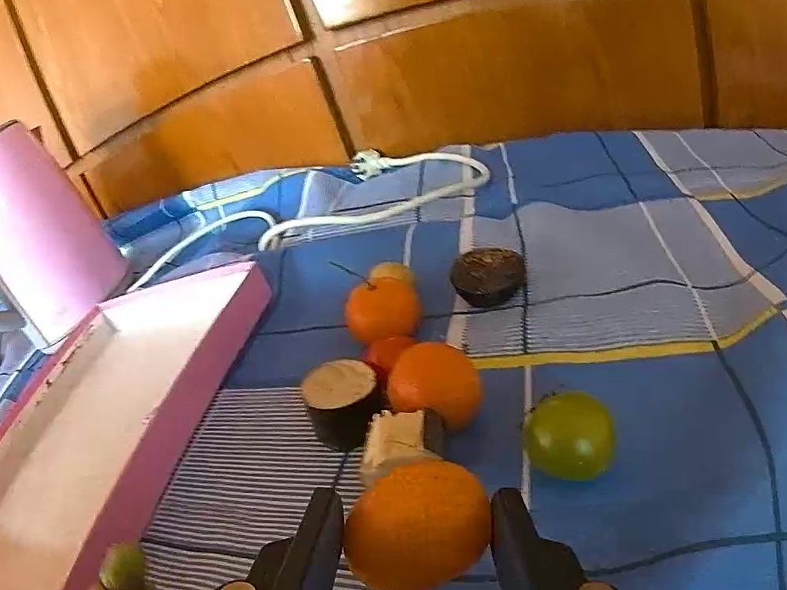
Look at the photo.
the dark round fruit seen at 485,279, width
4.3 centimeters
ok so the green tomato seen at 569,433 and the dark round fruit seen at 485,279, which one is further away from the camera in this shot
The dark round fruit sits farther back.
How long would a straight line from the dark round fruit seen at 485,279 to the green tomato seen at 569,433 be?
Close to 12.4 centimeters.
